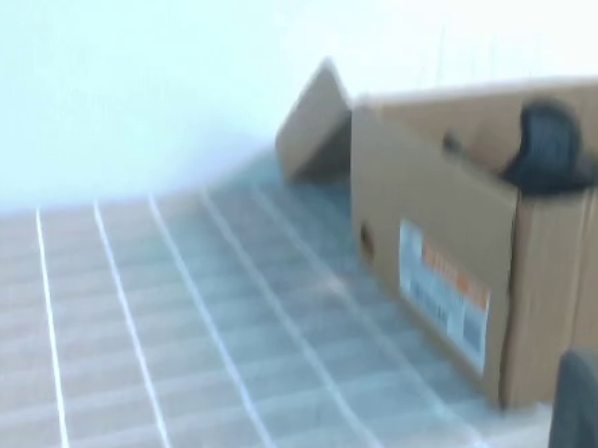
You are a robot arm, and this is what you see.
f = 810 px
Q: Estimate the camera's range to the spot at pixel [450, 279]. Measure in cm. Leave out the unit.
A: 45.9
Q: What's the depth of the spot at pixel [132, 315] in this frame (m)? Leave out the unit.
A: 0.547
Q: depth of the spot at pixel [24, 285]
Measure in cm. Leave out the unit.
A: 59.2
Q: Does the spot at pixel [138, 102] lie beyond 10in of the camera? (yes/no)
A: yes
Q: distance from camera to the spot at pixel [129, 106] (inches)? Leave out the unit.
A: 28.1
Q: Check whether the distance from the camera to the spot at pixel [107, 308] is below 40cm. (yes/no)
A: no
